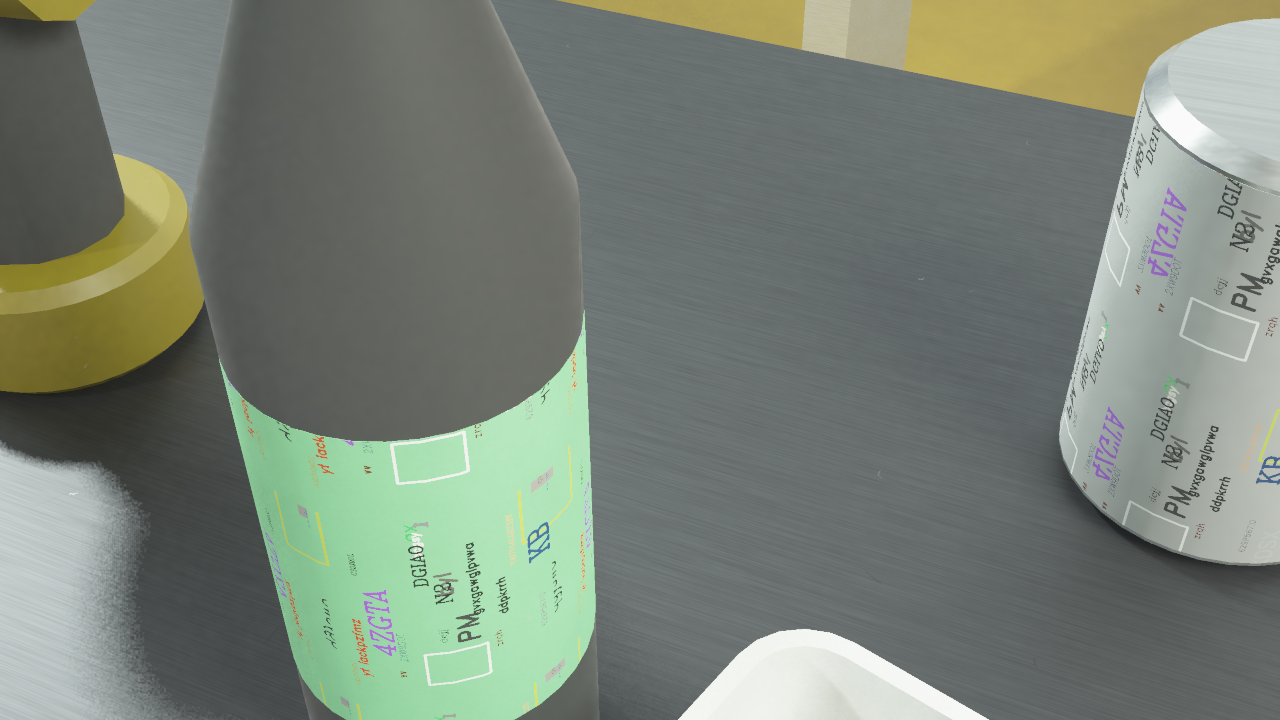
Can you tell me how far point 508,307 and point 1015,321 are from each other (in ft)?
0.809

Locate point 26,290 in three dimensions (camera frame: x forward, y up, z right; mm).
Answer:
(380, 18, -159)

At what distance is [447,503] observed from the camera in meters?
0.230

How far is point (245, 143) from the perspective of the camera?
201mm

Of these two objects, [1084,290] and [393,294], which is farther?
[1084,290]

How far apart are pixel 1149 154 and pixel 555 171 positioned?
152 mm

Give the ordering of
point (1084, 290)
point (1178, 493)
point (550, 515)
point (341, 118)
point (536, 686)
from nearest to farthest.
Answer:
point (341, 118) < point (550, 515) < point (536, 686) < point (1178, 493) < point (1084, 290)

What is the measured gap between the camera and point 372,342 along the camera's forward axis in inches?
8.15

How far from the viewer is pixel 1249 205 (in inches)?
11.43

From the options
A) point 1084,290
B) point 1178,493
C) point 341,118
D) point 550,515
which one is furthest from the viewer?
point 1084,290

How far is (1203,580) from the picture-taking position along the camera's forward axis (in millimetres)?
348

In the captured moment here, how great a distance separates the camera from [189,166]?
1.603 feet

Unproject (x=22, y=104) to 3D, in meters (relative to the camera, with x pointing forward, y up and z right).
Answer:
(0.362, 0.063, -0.153)

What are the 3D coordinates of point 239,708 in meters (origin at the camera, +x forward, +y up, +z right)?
(0.322, -0.077, -0.088)

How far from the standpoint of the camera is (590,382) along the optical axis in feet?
1.326

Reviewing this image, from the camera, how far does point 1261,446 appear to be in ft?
1.058

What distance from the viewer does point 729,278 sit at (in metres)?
0.440

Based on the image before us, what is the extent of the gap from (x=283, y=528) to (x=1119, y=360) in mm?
196

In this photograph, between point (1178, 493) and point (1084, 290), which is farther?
point (1084, 290)

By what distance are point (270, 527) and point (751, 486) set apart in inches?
6.09

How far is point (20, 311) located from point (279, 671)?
12.5 centimetres

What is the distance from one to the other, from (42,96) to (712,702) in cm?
23.0

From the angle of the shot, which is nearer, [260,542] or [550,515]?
[550,515]
